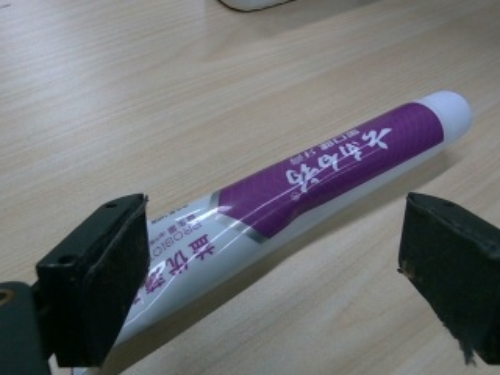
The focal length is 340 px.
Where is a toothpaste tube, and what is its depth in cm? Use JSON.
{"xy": [224, 230], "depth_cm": 12.7}
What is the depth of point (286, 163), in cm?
14.5
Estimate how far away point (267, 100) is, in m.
0.205
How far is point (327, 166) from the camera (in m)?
0.141
